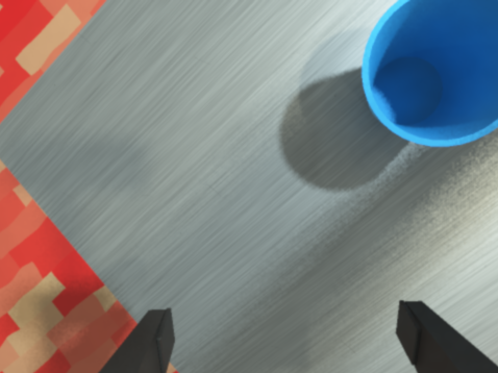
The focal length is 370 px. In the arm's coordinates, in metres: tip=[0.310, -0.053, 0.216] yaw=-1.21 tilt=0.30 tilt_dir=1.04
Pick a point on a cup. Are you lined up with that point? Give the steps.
Cup: at (447, 68)
Where the gripper would land: (304, 241)
Offset right in the picture ≈ 0.094 m
Offset up in the picture ≈ 0.119 m
Picture right, in the arm's axes = (cos(yaw), sin(yaw)) = (cos(-1.21), sin(-1.21)) = (0.353, -0.936)
Picture up, in the arm's axes = (-sin(yaw), cos(yaw)) = (0.936, 0.353)
Move = offset right × picture right + offset up × picture up = 0.094 × (0.353, -0.936) + 0.119 × (0.936, 0.353) = (0.145, -0.046) m
Target = tip + move = (0.310, -0.053) + (0.145, -0.046) = (0.455, -0.099) m
Length of the move = √(0.145² + (-0.046)²) = 0.152 m
Lined up (within 0.02 m)? 0.152 ≥ 0.02, so no
